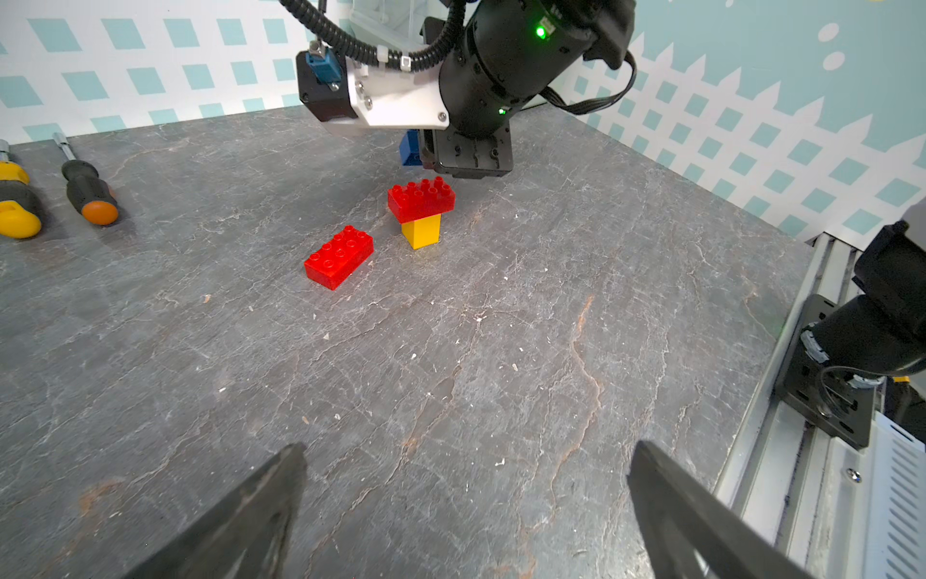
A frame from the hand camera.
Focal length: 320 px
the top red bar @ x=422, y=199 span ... 3 inches
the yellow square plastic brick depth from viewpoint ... 14 inches
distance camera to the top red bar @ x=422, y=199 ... 13 inches
